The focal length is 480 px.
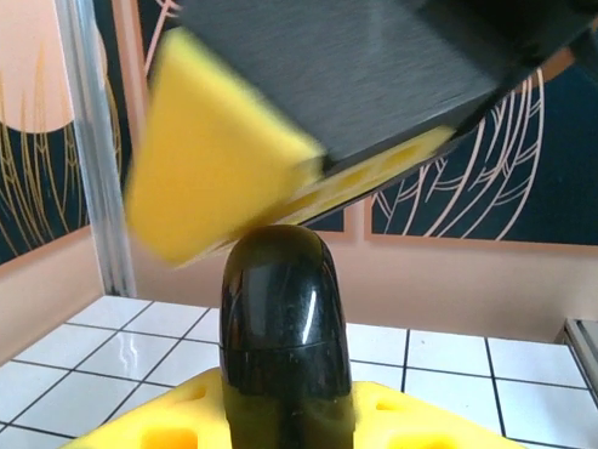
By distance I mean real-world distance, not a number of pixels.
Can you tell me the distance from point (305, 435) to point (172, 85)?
58 millimetres

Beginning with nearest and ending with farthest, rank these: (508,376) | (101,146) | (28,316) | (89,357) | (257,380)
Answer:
(257,380) < (508,376) < (89,357) < (28,316) < (101,146)

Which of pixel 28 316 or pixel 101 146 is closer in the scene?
pixel 28 316

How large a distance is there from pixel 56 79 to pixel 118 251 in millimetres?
296

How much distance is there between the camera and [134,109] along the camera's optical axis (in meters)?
0.764

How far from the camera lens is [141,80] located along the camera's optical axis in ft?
2.446

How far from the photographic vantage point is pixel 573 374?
55.8 centimetres

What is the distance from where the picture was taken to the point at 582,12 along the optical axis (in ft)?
0.280

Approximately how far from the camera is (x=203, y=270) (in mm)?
816

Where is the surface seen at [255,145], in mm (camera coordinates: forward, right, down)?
(75, -7, -12)

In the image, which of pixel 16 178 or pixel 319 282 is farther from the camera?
pixel 16 178

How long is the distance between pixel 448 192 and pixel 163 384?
45.1 cm

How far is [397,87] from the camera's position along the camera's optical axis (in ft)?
0.258

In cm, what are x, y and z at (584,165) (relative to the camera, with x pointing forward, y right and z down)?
(61.8, 36.5, -7.5)

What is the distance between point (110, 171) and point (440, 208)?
53.1cm

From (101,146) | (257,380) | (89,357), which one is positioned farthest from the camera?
(101,146)

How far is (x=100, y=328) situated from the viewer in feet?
2.264

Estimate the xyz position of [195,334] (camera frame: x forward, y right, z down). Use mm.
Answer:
(668, -145, 154)

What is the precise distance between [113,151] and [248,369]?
31.15 inches

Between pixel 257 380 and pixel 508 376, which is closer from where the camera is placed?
pixel 257 380

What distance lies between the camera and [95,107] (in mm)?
758

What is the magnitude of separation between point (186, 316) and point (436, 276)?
378 millimetres

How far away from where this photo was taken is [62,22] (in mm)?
715
